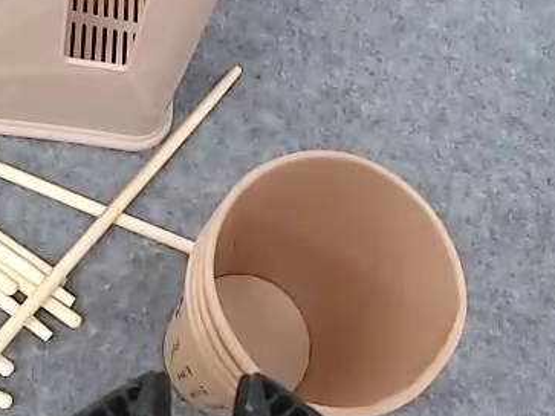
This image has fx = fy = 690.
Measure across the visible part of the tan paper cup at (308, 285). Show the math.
Physical size ≈ 7.7 cm
Edge pixels: (187, 275), (465, 298)
Size in the image = √((465 - 187)² + (298 - 275)²) = 279 px
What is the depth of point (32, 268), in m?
0.264
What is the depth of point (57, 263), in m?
0.273
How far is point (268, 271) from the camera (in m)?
0.273
